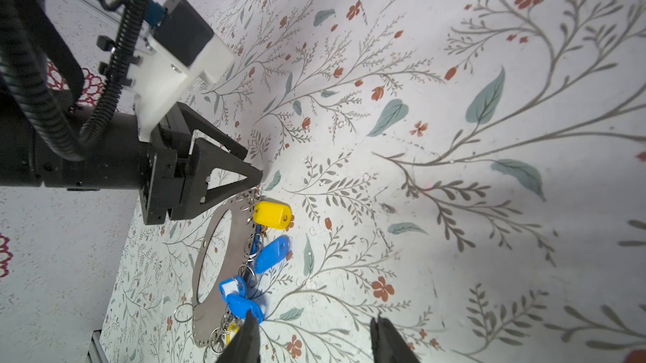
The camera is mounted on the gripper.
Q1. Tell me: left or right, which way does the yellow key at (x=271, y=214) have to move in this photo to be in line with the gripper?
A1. right

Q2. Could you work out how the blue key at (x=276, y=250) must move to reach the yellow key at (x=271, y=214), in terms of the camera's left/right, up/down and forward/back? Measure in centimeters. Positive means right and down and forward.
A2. (-0.7, -2.9, 1.2)

